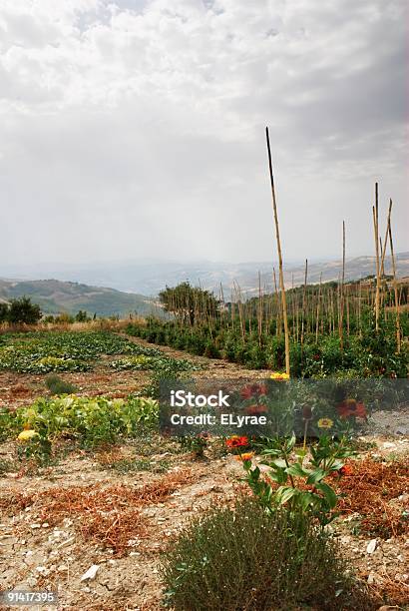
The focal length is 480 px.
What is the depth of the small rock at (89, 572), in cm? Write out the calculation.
Opposite edges: (97, 565), (82, 581)
Actual size ≈ 10.8 cm
Size in pixels = sqrt((97 - 82)^2 + (581 - 565)^2) = 22 px
Distance from the camera = focal length * actual size / size in pixels = 480 * 10.8 / 22 = 235.6 cm
